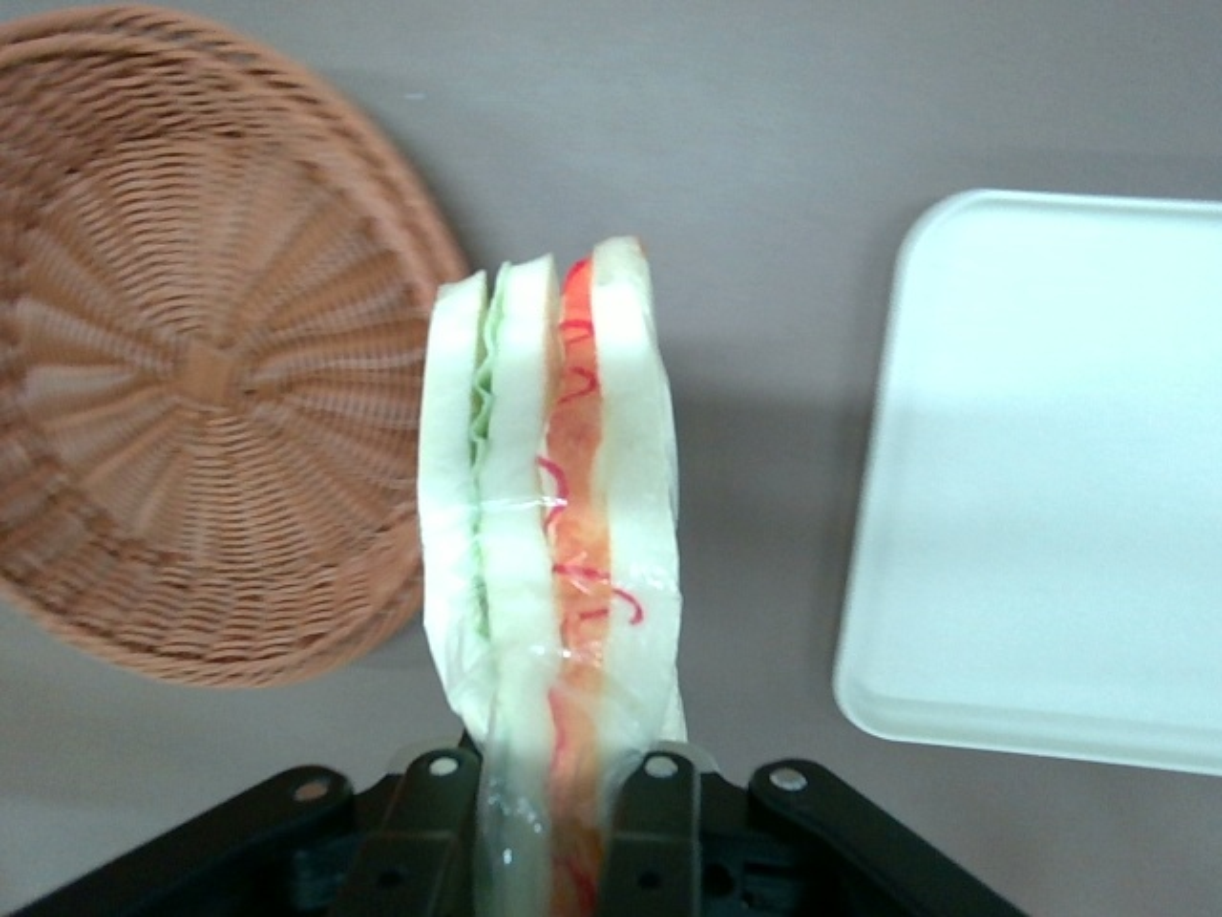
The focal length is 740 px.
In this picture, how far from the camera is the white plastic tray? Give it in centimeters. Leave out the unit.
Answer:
35.6
